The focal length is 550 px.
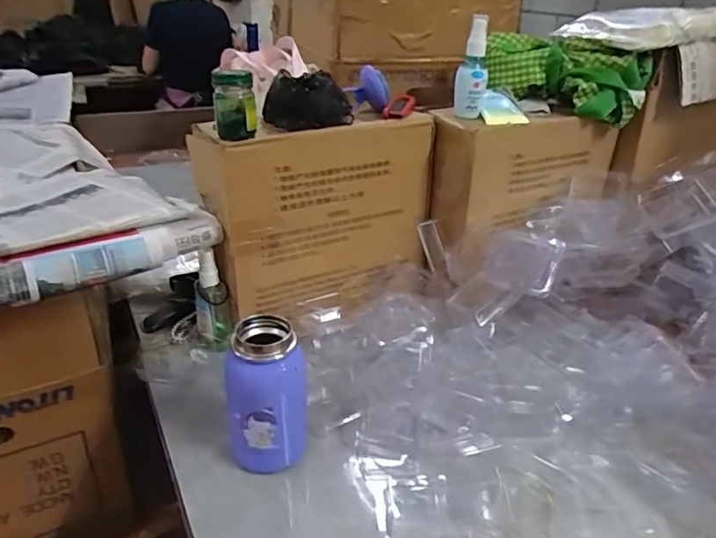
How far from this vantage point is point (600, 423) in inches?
23.72

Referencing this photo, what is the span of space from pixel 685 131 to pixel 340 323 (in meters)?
0.582

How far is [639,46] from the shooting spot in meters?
0.719

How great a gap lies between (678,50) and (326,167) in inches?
19.51

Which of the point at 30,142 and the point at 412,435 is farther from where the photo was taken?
the point at 30,142

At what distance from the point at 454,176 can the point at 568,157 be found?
185 millimetres

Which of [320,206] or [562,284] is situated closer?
[320,206]

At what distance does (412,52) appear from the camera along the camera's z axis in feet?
2.949

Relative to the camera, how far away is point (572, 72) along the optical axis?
2.444 ft

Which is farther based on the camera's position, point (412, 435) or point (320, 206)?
point (320, 206)

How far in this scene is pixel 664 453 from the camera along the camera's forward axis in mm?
575

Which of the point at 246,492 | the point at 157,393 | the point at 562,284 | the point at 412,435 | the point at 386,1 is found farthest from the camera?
the point at 386,1

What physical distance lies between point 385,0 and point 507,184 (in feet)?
1.155

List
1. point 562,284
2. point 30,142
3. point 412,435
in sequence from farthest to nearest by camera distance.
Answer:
point 30,142 → point 562,284 → point 412,435

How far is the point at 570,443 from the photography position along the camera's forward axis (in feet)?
1.902

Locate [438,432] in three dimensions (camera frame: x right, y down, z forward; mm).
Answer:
(84, 169, 573)

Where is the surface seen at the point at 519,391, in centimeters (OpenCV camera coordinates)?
(18.3, 13.8, 62.4)

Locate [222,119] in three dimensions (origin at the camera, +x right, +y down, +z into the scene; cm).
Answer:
(-14.7, -16.1, 59.7)

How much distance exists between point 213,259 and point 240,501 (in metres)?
0.286

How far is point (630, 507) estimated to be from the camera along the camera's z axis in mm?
509

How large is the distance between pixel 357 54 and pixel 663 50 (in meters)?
0.454

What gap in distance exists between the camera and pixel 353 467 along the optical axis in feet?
1.786

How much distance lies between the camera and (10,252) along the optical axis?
21.47 inches
